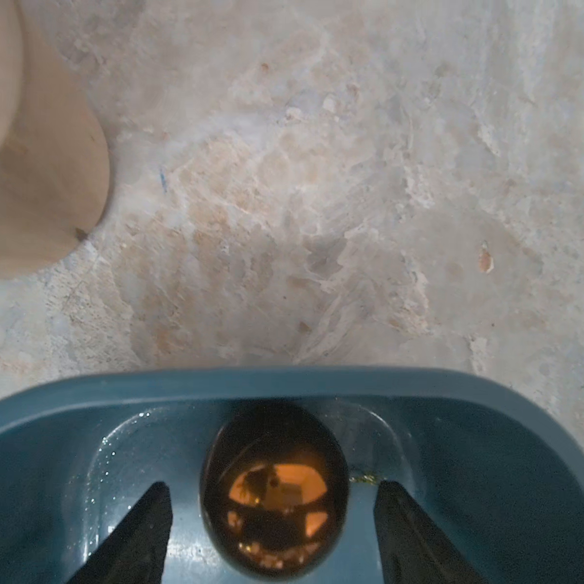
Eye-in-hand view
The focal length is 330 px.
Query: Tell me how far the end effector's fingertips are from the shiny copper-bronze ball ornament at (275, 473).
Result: 9 millimeters.
